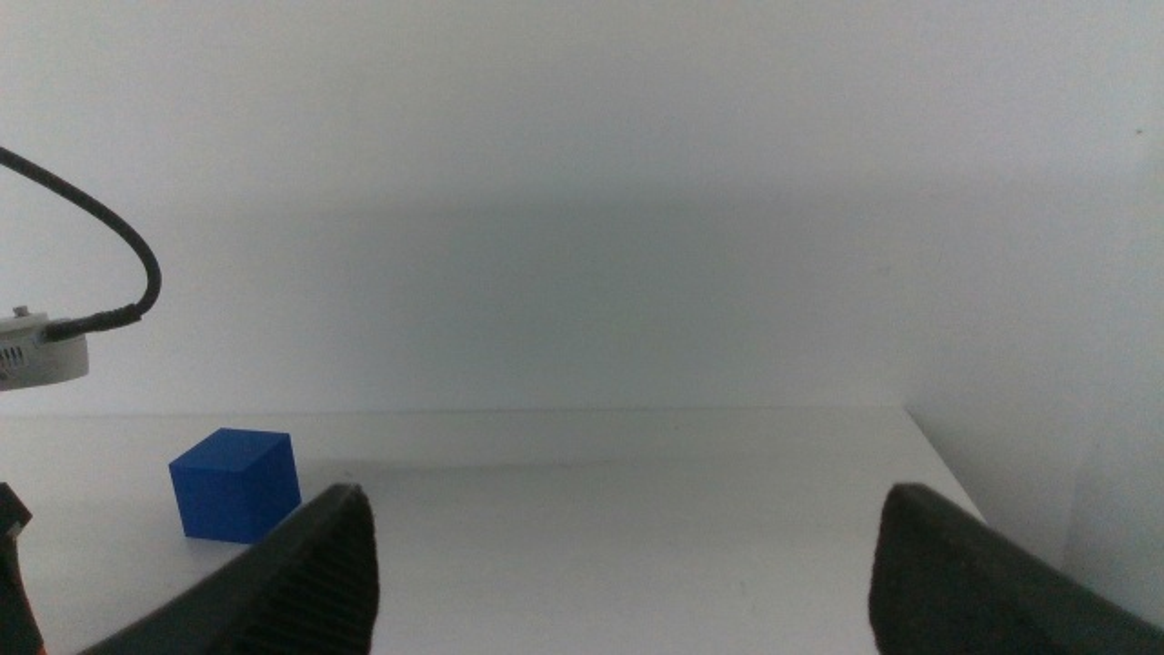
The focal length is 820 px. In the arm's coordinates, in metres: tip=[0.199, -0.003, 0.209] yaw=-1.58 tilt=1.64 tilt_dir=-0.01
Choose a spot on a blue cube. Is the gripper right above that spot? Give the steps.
Blue cube: pixel (235, 483)
Where the gripper would land: below the image
Gap right in the image ≈ -0.215 m
Gap up in the image ≈ 0.332 m
Image right, in the arm's axes = (cos(yaw), sin(yaw)) = (cos(-1.58), sin(-1.58)) = (-0.009, -1.000)
Image up, in the arm's axes = (-sin(yaw), cos(yaw)) = (1.000, -0.009)
Move = gap right × image right + gap up × image up = -0.215 × (-0.009, -1.000) + 0.332 × (1.000, -0.009) = (0.334, 0.212) m
New position = tip + move = (0.199, -0.003) + (0.334, 0.212) = (0.533, 0.209) m
Distance to move = √(0.334² + 0.212²) = 0.396 m
Lined up (within 0.02 m)? 0.396 ≥ 0.02, so no
